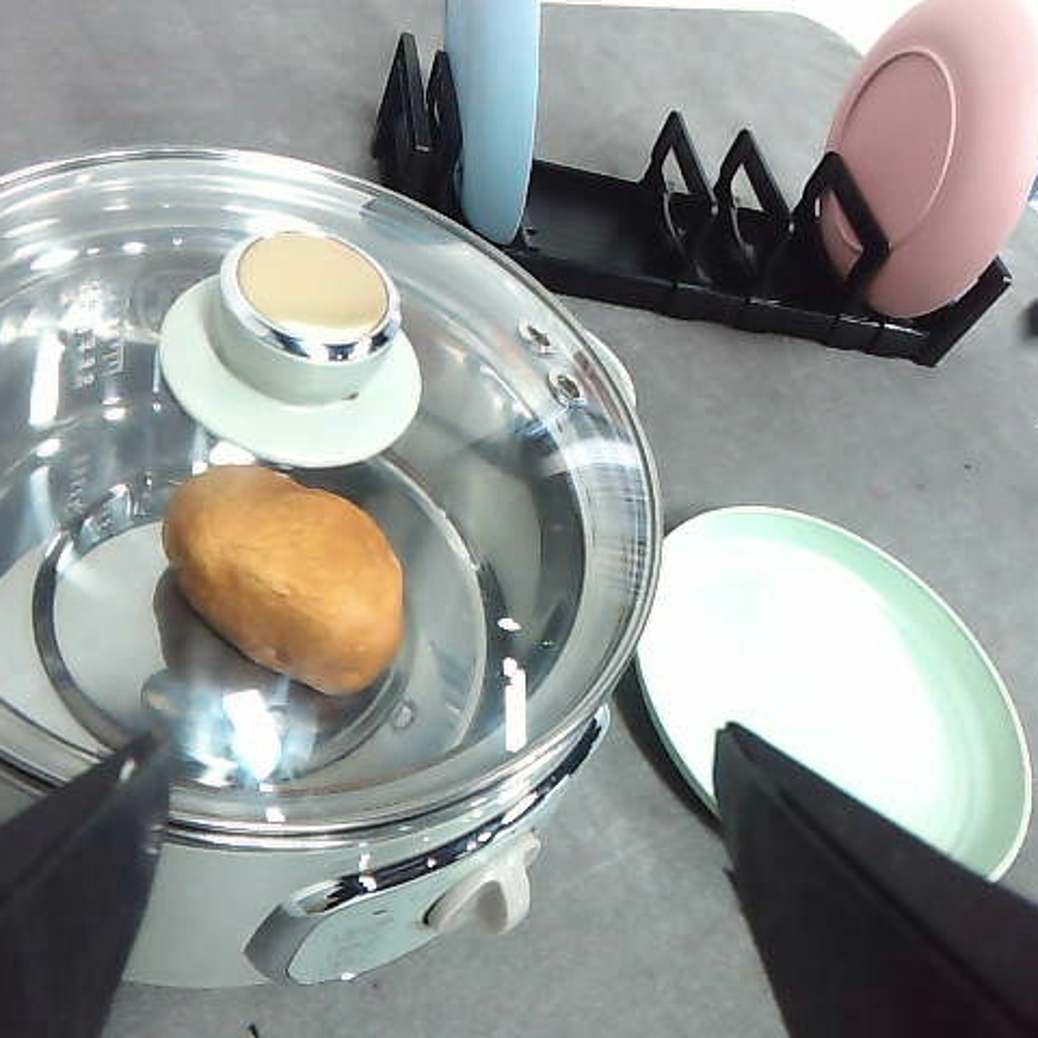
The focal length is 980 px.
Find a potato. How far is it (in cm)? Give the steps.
Pixel: (286, 567)
Opposite edges: (166, 520), (401, 625)
Span in the image = √((401 − 166)² + (625 − 520)²) = 257 px
Actual span ≈ 8.8 cm
Distance from the camera = focal length × actual span / span in the image = 980 × 8.8 / 257 = 33.6 cm
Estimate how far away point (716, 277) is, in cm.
65.7
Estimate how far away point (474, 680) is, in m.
0.374
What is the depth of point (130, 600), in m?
0.357
